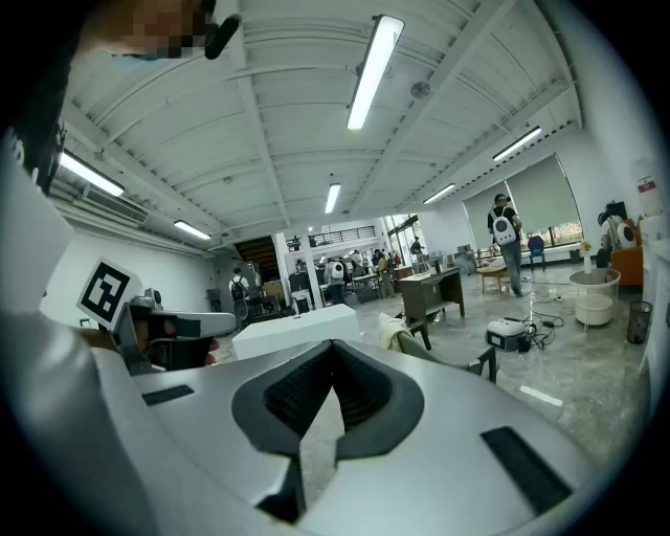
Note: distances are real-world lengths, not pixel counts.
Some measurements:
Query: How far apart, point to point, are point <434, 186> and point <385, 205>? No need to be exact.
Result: 1.7 m.
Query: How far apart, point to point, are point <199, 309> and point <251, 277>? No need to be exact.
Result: 1.9 m.
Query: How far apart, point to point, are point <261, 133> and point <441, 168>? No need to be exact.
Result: 3.7 m.
